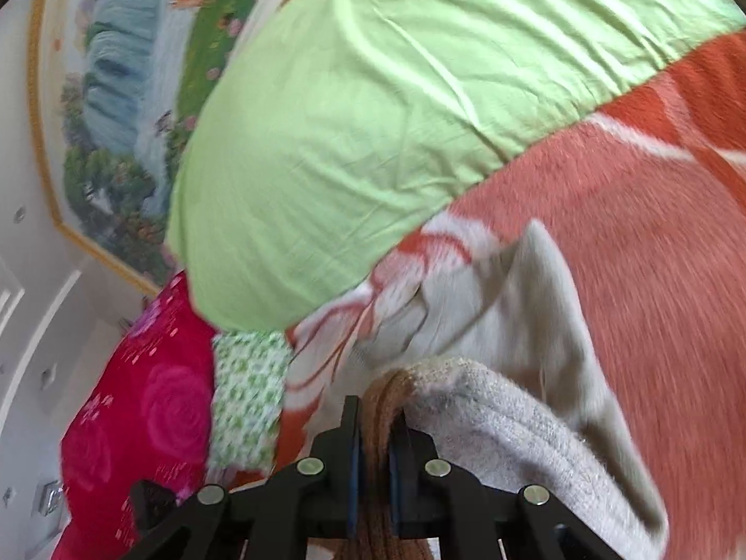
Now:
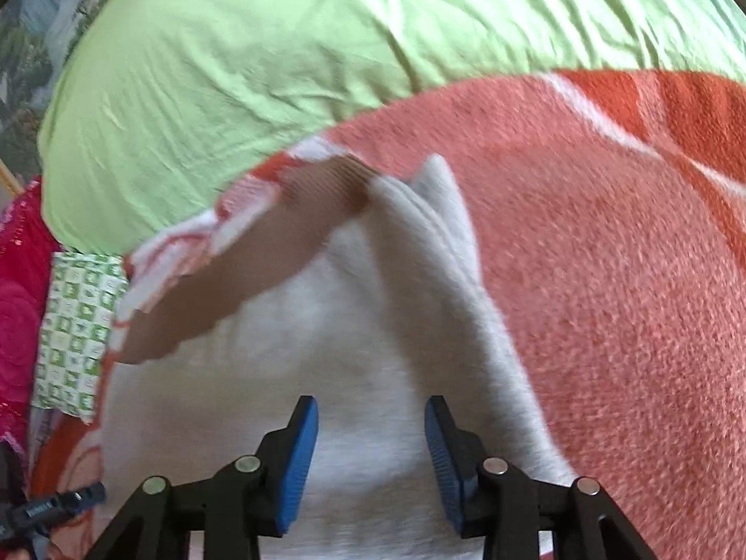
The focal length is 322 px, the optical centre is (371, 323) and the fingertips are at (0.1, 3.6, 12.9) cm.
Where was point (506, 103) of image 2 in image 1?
[572, 154]
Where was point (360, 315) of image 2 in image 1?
[513, 353]
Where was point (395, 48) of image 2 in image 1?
[478, 135]
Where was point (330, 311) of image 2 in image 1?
[494, 355]
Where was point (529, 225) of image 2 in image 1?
[610, 258]
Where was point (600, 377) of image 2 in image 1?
[670, 359]
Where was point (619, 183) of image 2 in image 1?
[666, 202]
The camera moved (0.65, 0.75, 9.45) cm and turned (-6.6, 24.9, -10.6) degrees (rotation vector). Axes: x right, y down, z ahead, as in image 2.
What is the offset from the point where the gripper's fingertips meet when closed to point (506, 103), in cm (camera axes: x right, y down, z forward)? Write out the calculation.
Same point in image 1: (572, 154)
Lens distortion: too large to triangulate
Estimated depth ≈ 19.8 cm
Right of the camera ≈ 10.9 cm
Down from the camera ≈ -17.8 cm
From the fingertips = (right, down, depth) - fingertips = (10.9, -17.8, 19.8) - (0.1, 3.6, 12.9) = (10.8, -21.4, 6.9) cm
If I closed now, would that point be between the fingertips? no
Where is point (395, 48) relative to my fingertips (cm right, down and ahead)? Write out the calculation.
Same point in image 1: (478, 135)
Lens distortion: too large to triangulate
Estimated depth ≈ 18.4 cm
Right of the camera ≈ 1.9 cm
Down from the camera ≈ -21.7 cm
From the fingertips = (right, down, depth) - fingertips = (1.9, -21.7, 18.4) - (0.1, 3.6, 12.9) = (1.8, -25.3, 5.5) cm
If I closed now, would that point be between the fingertips? no
